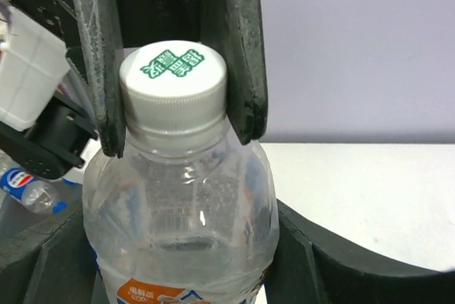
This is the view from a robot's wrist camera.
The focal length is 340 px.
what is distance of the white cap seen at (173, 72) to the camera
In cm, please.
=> 8.5
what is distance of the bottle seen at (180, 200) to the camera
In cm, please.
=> 9.8
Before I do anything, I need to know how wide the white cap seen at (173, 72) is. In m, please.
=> 0.026
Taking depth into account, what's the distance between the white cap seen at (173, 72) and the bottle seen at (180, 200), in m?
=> 0.036
